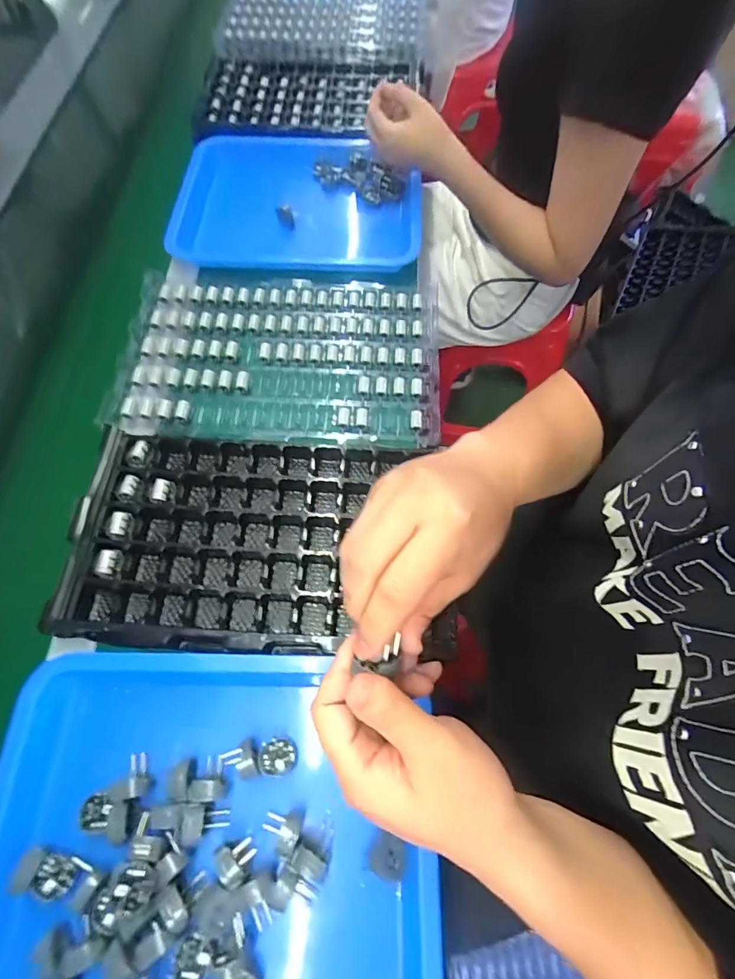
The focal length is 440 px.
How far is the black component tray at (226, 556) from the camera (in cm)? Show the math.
Opposite edges: (43, 629), (410, 457)
Physical size ≈ 39.3 cm
Apparent size = √((410 − 43)² + (629 − 457)²) = 405 px
Depth = focal length × physical size ÷ apparent size = 440 × 39.3 ÷ 405 = 42.7 cm
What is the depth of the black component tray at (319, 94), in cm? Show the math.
Opposite edges: (205, 83), (416, 83)
Physical size ≈ 33.6 cm
Apparent size = 416 − 205 = 211 px
Depth = focal length × physical size ÷ apparent size = 440 × 33.6 ÷ 211 = 70.1 cm
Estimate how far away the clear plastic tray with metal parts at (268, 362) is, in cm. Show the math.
Opposite edges: (122, 356), (437, 373)
Physical size ≈ 36.8 cm
Apparent size = √((437 − 122)² + (373 − 356)²) = 315 px
Depth = focal length × physical size ÷ apparent size = 440 × 36.8 ÷ 315 = 51.4 cm
